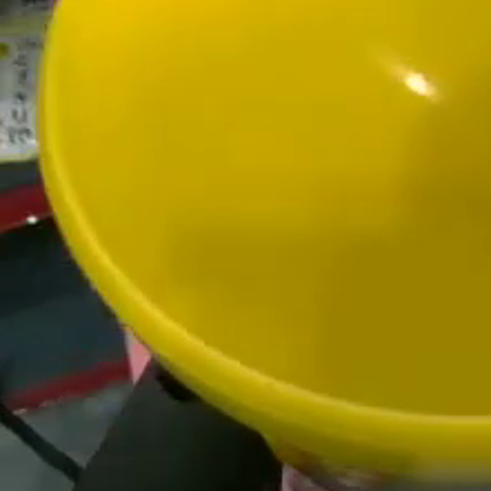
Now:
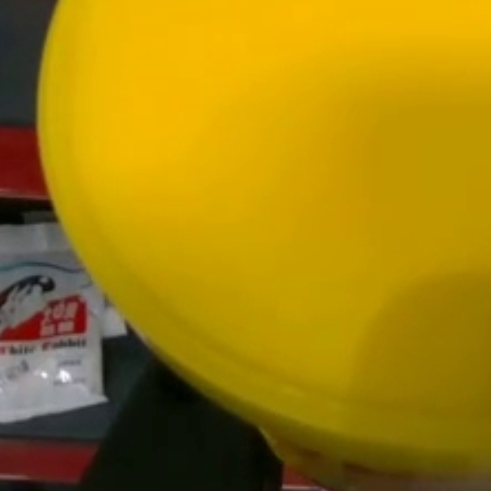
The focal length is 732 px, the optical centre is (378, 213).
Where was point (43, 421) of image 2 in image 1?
out of view
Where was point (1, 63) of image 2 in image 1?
out of view
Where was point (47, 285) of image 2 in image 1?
out of view
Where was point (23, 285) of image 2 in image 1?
out of view
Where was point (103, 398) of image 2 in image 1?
out of view
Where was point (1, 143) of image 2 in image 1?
out of view
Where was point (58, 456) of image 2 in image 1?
out of view
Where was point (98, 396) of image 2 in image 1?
out of view
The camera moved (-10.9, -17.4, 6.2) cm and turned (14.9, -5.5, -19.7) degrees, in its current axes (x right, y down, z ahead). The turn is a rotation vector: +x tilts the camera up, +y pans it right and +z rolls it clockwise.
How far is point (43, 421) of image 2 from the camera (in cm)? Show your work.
Same point in image 1: out of view, so can't triangulate
Depth ≈ 71.6 cm
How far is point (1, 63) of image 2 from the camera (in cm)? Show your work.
Same point in image 1: out of view, so can't triangulate
Depth ≈ 43.2 cm
